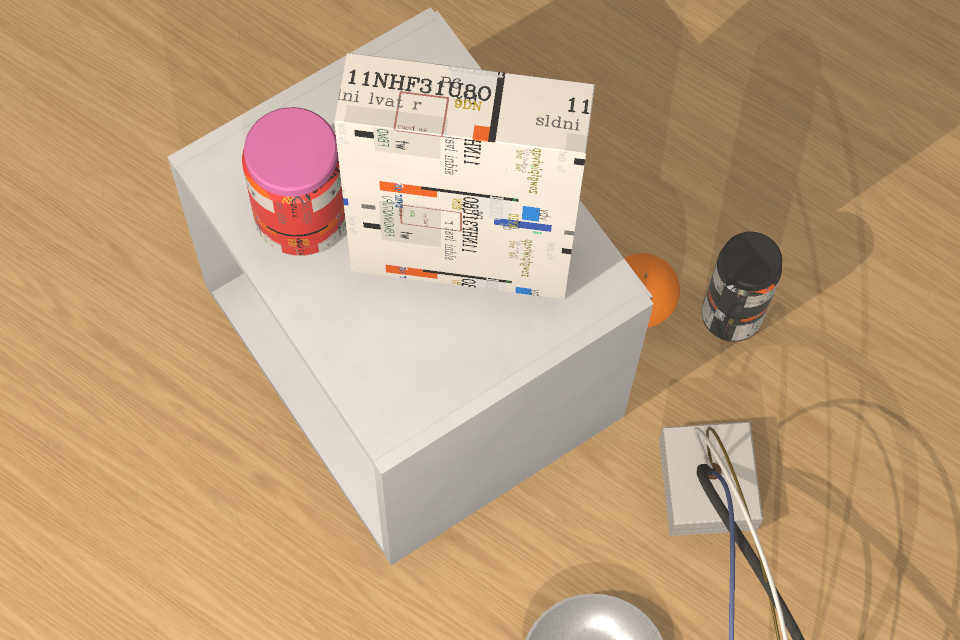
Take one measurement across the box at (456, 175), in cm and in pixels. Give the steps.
Physical span ≈ 18.8 cm
Opposite edges: (339, 160), (579, 191)
Span in pixels = sqrt((579 - 339)^2 + (191 - 160)^2) = 242 px
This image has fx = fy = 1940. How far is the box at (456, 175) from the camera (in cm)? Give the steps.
Distance from the camera = focal length * physical span / span in pixels = 1940 * 18.8 / 242 = 150.7 cm
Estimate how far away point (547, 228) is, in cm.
157.8
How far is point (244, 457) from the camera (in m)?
1.975
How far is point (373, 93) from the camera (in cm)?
146.2
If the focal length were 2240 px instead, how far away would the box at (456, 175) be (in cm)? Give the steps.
Distance from the camera = focal length * physical span / span in pixels = 2240 * 18.8 / 242 = 174.0 cm
